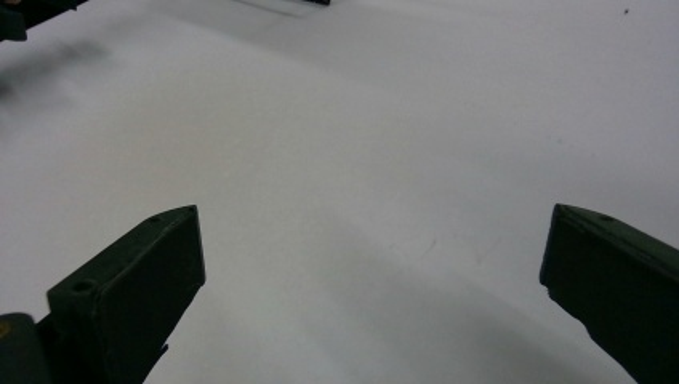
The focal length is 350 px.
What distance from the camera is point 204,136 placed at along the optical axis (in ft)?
0.750

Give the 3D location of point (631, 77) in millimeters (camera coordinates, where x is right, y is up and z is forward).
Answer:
(149, 58, 176)

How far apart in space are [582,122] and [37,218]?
1.022ft

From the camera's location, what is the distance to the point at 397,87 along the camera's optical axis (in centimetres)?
21.5

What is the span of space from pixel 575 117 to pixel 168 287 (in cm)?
18.7

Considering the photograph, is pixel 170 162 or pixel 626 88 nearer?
pixel 626 88

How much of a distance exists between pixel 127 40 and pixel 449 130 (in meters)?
0.368

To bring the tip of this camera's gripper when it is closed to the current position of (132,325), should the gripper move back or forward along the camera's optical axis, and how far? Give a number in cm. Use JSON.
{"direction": "back", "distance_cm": 4.8}

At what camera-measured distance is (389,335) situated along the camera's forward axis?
125 millimetres

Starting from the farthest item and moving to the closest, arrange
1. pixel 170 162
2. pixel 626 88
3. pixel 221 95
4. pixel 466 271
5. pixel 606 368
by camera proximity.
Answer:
pixel 221 95, pixel 170 162, pixel 626 88, pixel 466 271, pixel 606 368

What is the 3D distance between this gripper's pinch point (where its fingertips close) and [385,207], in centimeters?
5.0

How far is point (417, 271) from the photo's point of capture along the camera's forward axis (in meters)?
0.138

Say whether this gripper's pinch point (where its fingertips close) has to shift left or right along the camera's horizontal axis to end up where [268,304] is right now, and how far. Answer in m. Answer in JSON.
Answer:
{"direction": "left", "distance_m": 0.038}

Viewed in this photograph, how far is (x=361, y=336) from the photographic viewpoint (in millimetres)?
127

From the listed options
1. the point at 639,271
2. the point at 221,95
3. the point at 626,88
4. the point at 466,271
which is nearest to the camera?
the point at 639,271

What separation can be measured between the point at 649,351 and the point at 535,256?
0.069 m

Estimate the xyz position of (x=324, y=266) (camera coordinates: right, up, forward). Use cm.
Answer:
(-0.6, -3.2, 14.9)

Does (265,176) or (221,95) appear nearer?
(265,176)

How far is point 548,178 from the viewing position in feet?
0.494

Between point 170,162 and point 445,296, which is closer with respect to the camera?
point 445,296

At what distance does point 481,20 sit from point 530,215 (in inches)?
6.45

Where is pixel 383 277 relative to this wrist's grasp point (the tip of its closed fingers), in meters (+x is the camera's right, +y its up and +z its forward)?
(0.009, -0.028, 0.027)

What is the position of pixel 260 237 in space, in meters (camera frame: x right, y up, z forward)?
(-0.038, -0.022, 0.166)

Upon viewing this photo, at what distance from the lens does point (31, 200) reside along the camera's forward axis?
0.748ft

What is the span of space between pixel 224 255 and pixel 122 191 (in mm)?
97

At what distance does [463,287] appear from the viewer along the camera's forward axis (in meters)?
0.130

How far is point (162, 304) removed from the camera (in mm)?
74
